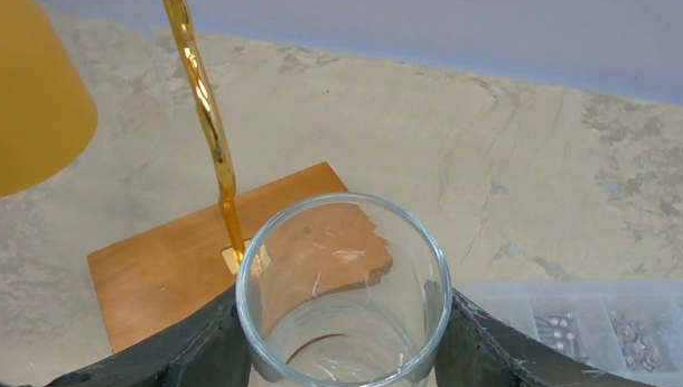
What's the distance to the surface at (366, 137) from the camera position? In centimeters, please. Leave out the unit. 49.9
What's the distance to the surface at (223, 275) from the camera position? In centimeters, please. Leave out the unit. 36.6
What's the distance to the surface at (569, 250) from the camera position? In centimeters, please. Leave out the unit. 40.6
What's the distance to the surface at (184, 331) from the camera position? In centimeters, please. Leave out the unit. 9.9
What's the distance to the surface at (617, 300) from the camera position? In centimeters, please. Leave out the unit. 32.7
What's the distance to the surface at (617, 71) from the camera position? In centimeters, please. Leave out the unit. 54.8
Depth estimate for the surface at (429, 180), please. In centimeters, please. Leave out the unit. 46.0
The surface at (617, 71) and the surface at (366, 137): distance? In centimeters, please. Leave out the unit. 30.3
